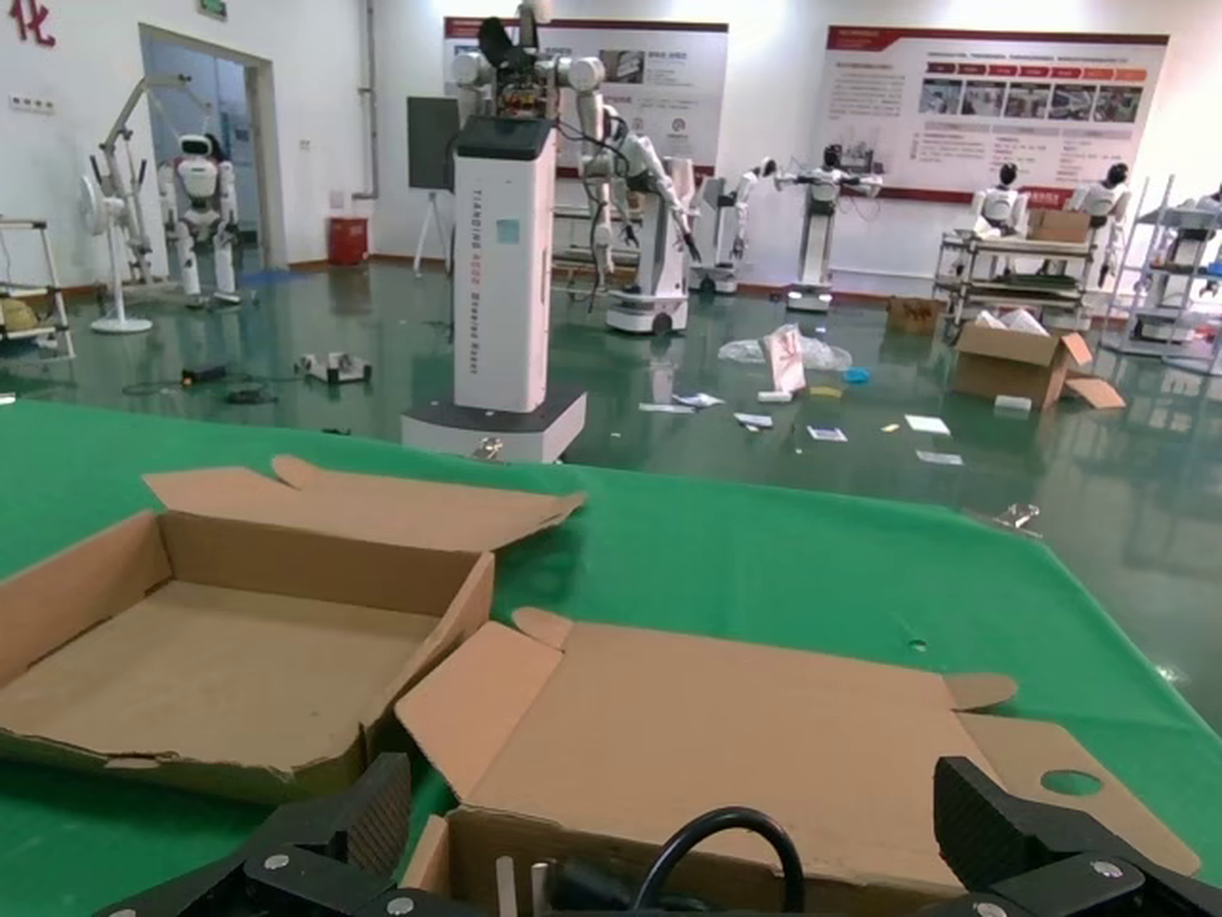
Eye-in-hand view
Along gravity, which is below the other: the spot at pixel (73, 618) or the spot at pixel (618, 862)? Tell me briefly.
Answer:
It's the spot at pixel (73, 618).
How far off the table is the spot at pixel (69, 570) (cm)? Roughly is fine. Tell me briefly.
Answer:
Its height is 5 centimetres.
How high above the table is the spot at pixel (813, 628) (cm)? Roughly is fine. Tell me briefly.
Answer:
Its height is 0 centimetres.
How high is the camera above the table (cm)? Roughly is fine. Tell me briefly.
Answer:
The camera is at 29 centimetres.
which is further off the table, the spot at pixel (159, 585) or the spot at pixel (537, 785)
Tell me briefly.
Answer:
The spot at pixel (537, 785) is higher.
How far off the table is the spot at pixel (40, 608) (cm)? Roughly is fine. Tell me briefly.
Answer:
It's 3 centimetres up.
